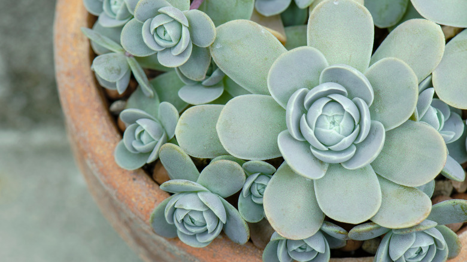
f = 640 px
the small pebble near (260, 233) camera range (meters)	0.26
the small succulent rosette near (441, 124) range from camera (meters)	0.24
the large succulent rosette near (199, 200) depth value (meters)	0.23
the thick fleshy leaf near (292, 204) camera depth (meters)	0.23
direct distance the small pebble near (260, 233)–the large succulent rosette near (199, 200) (meters)	0.04
sensor-to-surface at (369, 213) distance (meters)	0.22
